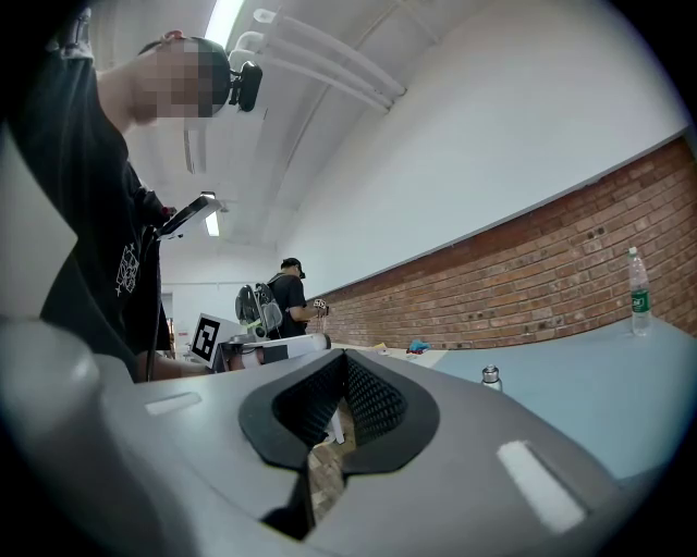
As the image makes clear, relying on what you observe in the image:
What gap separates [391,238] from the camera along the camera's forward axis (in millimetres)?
1168

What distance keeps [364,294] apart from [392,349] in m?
0.590

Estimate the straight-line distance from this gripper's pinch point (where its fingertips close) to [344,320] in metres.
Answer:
1.861

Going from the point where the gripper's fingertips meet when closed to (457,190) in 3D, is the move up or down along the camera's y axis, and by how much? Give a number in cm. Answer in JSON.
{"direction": "up", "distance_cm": 52.6}

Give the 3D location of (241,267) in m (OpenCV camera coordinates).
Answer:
(-2.572, -0.198, 3.542)

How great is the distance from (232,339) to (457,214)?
3.441 feet

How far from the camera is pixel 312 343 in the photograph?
0.181m

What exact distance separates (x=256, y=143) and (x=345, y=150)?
95.1 cm

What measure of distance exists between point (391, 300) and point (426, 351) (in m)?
0.490

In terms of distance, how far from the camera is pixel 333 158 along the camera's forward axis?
1.800 metres

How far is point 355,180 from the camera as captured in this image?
1475 millimetres

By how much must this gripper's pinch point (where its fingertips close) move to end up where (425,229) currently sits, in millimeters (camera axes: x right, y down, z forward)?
(485, -342, 841)

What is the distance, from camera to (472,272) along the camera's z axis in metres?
0.836

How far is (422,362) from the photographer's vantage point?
33.94 inches

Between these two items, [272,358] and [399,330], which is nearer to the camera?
[272,358]

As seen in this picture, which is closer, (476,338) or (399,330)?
(476,338)

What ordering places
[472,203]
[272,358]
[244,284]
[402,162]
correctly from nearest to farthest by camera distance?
[272,358], [472,203], [402,162], [244,284]

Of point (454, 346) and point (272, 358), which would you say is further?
point (454, 346)

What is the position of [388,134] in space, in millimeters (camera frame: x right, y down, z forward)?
(337, -1191, 1114)

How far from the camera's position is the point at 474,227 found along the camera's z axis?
71.2cm

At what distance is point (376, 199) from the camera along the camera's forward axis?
4.169 feet

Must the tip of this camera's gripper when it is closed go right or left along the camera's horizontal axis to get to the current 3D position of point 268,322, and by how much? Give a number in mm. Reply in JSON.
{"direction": "left", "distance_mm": 554}

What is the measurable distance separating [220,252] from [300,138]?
127.85 inches

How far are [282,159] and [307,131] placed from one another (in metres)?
0.607

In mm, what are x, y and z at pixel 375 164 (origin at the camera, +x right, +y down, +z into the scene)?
(232, -958, 1257)

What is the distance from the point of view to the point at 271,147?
166.5 centimetres

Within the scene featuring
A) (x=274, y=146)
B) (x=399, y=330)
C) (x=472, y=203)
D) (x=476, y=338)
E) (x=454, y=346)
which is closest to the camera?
(x=472, y=203)
